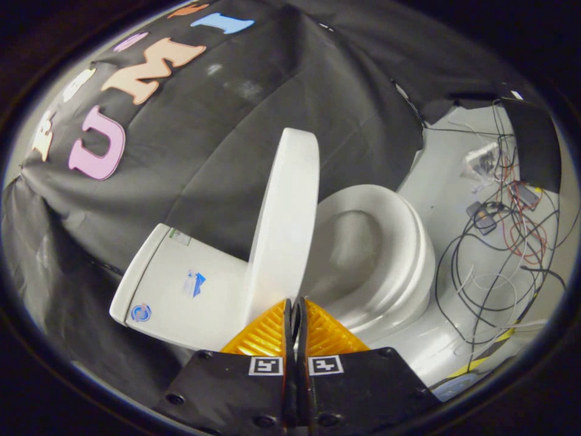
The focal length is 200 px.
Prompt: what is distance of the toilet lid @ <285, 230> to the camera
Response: 13 cm

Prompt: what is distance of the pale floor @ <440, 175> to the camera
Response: 65 cm

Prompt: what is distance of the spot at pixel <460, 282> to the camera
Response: 39 cm

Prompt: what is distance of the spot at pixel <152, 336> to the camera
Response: 25 cm

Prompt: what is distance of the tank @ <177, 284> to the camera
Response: 37 cm

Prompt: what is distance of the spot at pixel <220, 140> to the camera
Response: 60 cm

